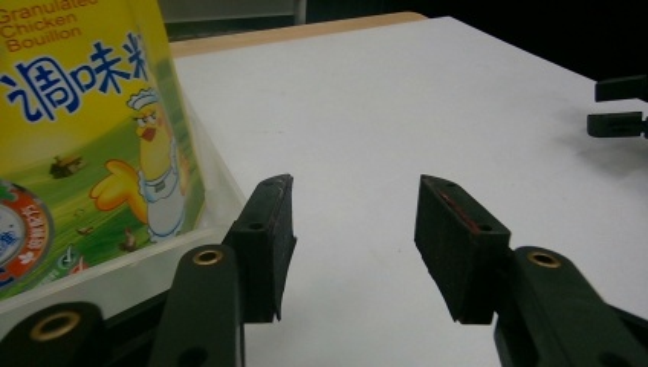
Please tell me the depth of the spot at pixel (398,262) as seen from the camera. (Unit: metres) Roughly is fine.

Around 0.22 m.

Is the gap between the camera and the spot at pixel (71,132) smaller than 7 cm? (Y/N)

N

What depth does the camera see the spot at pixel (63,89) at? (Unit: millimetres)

121 mm, roughly.

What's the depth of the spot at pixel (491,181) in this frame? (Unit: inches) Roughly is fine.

11 in or so.

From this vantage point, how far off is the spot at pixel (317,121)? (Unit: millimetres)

Depth: 326 mm.

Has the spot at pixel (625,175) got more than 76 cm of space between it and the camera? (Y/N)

N

